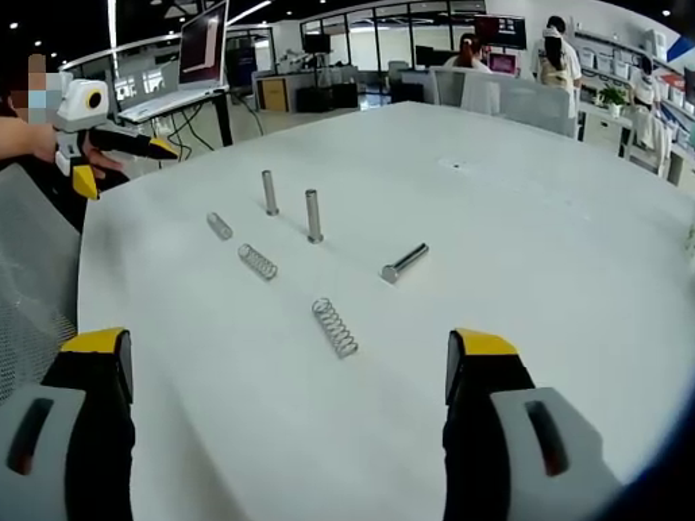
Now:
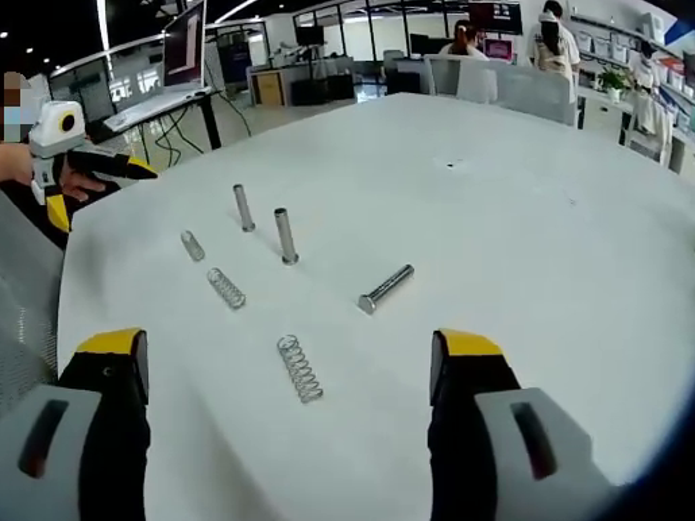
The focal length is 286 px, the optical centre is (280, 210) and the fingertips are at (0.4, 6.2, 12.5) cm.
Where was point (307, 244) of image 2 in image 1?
[330, 227]
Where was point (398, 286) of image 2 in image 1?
[415, 262]
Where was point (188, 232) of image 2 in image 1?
[214, 214]
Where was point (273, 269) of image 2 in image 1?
[300, 246]
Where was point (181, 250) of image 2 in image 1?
[207, 230]
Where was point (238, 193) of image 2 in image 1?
[266, 178]
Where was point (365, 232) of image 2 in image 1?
[382, 218]
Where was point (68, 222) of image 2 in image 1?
[95, 189]
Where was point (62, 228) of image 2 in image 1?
[89, 196]
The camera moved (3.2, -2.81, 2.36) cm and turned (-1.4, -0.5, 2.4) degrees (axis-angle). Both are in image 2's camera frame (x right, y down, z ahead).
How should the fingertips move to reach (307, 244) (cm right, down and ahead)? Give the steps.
Same point in image 1: (330, 227)
Lens distortion: small
Without the rotation = (330, 227) rotated by (1.4, 0.5, -2.4) degrees = (333, 218)
Shift in x = 333 - 307 = 26 px
Pixels from centre = 333 - 280 = 53 px
Depth = (focal length · move right - pixels from centre · move ahead) / shift = (286 · 3.2 - 53 · 2.36) / 26 = (915.2 - 125.08) / 26 = 790.12 / 26 = 30.4 cm
Right of the camera = (x - centre x) · depth / focal length = (307 - 280) · 30.4 / 286 = 2.9 cm
Down from the camera = (y - centre y) · depth / focal length = (244 - 210) · 30.4 / 286 = 3.6 cm
Offset = (right, down, depth) - fingertips = (2.9, 3.6, 30.4) - (0.4, 6.2, 12.5) = (2.5, -2.6, 17.9) cm
Is that point where the fingertips would close? no
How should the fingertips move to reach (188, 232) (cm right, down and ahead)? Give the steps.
Same point in image 1: (214, 214)
Lens distortion: too large to triangulate
Depth ≈ 35.2 cm
Right of the camera ≈ -11.8 cm
Down from the camera ≈ 2.8 cm
Offset = (right, down, depth) - fingertips = (-11.8, 2.8, 35.2) - (0.4, 6.2, 12.5) = (-12.2, -3.4, 22.7) cm
Is that point where the fingertips would close? no
